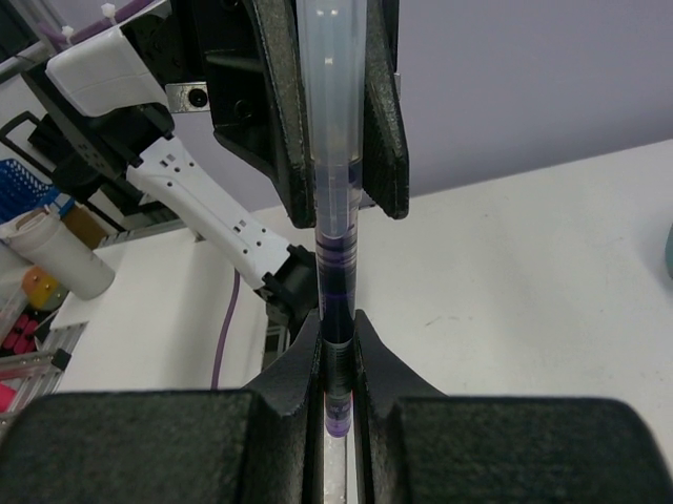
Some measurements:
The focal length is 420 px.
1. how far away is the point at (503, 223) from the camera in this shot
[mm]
636
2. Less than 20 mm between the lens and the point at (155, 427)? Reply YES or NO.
NO.
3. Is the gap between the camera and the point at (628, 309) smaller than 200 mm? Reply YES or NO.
NO.
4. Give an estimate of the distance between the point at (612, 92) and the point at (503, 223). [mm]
267
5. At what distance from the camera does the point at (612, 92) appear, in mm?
637
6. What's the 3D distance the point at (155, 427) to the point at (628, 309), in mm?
581
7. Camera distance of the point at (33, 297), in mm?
2005
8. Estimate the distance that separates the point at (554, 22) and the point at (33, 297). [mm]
2378
